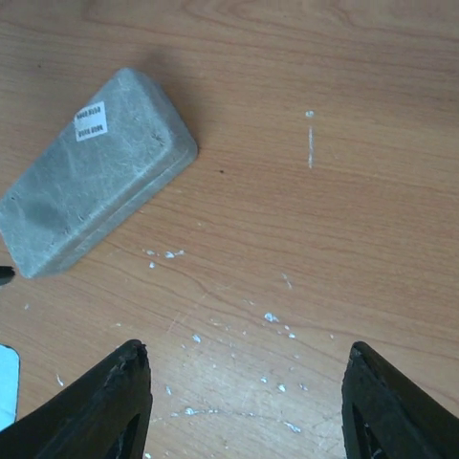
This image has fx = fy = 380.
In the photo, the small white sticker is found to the left of the gripper.
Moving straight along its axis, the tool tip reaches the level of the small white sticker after 172 mm.
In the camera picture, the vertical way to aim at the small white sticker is up.
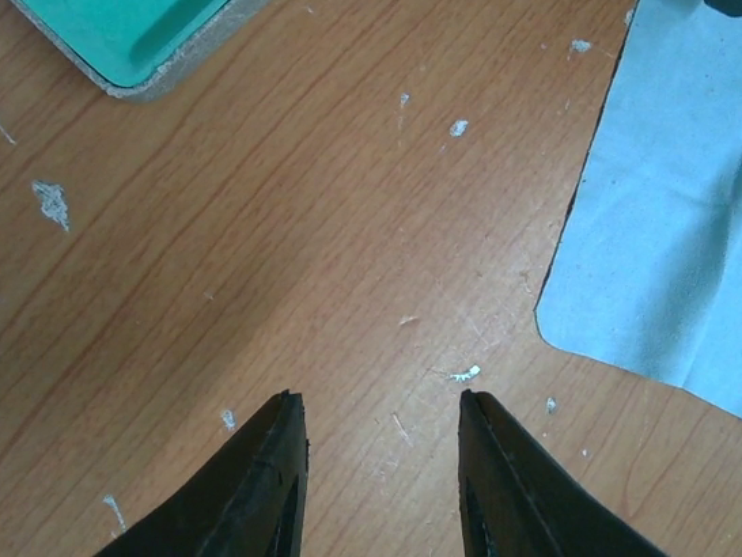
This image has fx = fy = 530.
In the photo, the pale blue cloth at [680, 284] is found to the right of the gripper.
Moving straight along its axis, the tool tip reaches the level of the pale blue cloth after 83 mm.
